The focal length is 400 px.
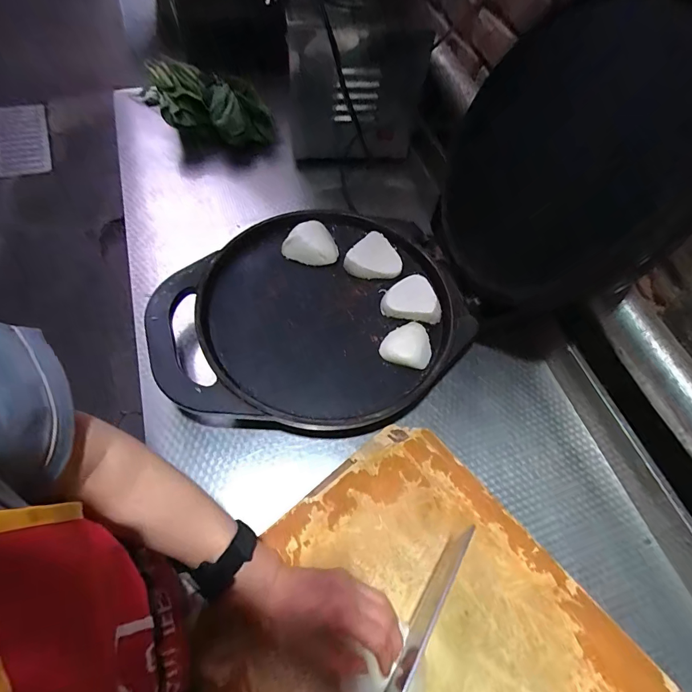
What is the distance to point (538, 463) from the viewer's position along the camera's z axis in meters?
0.553

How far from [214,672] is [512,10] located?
39.26 inches

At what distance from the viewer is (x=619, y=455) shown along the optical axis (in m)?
0.548

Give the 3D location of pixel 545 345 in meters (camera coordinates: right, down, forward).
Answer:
(0.305, 0.000, 0.611)

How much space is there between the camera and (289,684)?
401 millimetres

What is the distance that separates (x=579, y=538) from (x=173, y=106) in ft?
3.145

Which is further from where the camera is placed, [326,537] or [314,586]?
[326,537]

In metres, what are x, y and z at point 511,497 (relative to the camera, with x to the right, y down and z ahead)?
(0.220, 0.202, 0.529)

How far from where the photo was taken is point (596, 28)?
1.526 ft

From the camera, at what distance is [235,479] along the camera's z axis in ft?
1.668

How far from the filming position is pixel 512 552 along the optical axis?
0.486m

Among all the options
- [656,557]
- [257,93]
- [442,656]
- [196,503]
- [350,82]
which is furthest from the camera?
[257,93]

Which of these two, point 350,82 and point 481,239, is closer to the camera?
point 481,239

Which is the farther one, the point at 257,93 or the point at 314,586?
the point at 257,93

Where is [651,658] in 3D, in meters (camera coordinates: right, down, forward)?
(0.345, 0.352, 0.449)

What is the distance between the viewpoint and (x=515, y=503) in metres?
0.525

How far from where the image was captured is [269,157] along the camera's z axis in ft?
2.548

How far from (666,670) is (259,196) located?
0.894 m

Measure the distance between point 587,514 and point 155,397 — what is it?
1.964 feet

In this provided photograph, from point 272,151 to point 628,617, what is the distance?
2.991 feet

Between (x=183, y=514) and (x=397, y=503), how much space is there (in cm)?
25.7

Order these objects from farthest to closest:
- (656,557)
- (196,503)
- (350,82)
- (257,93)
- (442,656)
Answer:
(257,93), (350,82), (656,557), (442,656), (196,503)

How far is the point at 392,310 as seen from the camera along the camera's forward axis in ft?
1.916
